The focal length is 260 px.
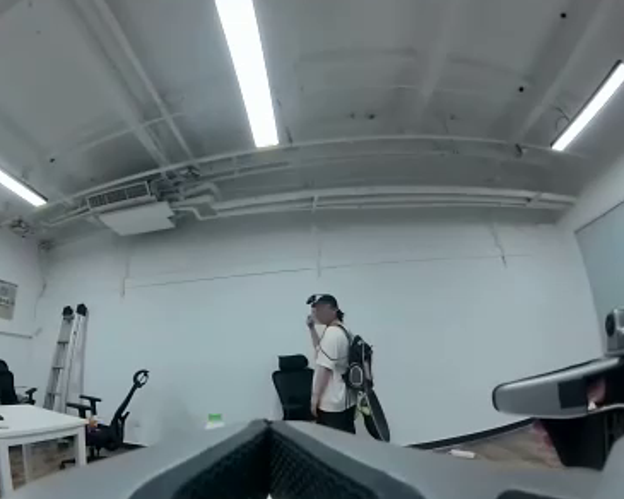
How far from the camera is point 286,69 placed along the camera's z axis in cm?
231.3

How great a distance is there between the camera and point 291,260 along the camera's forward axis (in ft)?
10.299

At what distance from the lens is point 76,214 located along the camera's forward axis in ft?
8.753

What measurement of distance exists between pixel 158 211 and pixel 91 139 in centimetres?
116.5

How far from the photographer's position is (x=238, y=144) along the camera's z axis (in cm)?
301.1

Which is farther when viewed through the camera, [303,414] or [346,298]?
[346,298]

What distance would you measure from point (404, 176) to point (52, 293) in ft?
18.401

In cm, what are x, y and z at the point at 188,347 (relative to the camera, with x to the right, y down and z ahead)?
(-142.0, 112.3, 261.5)

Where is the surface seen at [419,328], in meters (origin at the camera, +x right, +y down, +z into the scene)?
(1.254, 0.866, 2.818)

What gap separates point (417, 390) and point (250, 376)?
6.134 feet

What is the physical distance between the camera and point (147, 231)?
3056 millimetres

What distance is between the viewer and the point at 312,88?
2.567 m

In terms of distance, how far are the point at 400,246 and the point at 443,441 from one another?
2.339 m

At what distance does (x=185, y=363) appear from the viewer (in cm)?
253.5

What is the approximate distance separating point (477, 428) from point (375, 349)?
5.171 feet

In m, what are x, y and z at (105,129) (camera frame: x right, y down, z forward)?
(-2.142, -1.429, 2.208)

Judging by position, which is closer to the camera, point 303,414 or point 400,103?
point 303,414

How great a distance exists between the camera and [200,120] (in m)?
2.577

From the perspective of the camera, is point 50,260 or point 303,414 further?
point 50,260

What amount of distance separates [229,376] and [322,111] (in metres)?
3.176

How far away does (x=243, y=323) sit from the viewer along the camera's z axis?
109.24 inches
